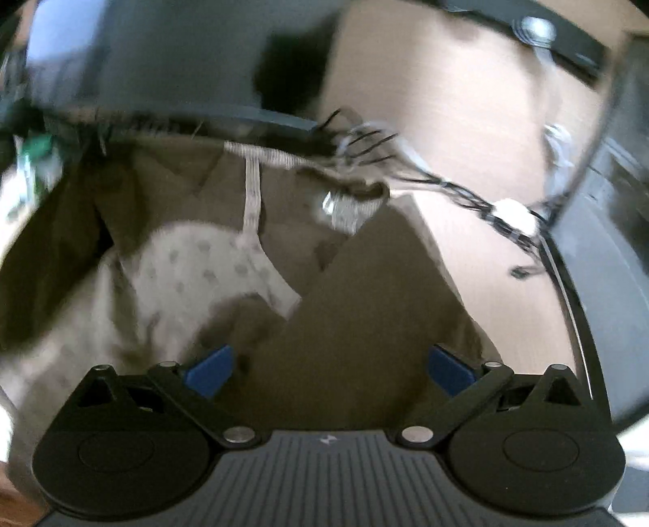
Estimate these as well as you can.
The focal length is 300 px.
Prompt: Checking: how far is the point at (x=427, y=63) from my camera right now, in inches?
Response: Maybe 15.2in.

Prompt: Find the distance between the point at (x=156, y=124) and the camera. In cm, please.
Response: The point at (x=156, y=124) sits about 35.6cm away.

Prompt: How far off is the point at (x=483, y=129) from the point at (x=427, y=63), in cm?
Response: Straight line: 15.1cm.

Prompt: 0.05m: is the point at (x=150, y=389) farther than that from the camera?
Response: yes

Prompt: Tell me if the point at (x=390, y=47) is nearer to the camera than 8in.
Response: no

